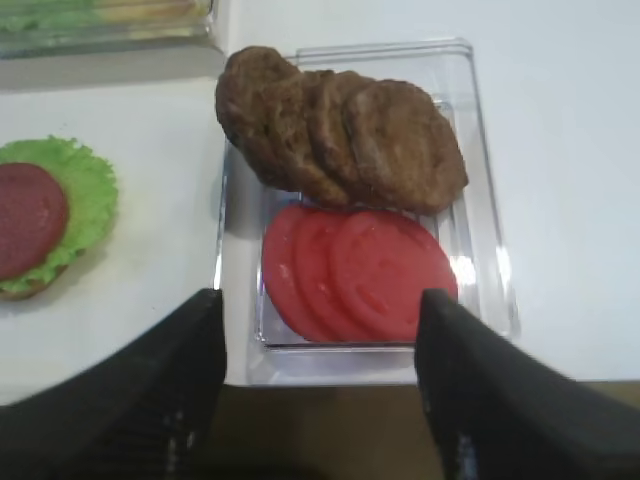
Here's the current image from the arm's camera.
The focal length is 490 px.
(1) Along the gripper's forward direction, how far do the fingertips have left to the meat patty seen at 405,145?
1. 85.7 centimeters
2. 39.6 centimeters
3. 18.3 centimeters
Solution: 3.
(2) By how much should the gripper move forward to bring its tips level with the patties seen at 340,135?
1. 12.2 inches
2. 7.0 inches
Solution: 2.
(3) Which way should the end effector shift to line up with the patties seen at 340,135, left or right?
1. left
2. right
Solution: 2.
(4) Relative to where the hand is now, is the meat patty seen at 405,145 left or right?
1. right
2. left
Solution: 1.
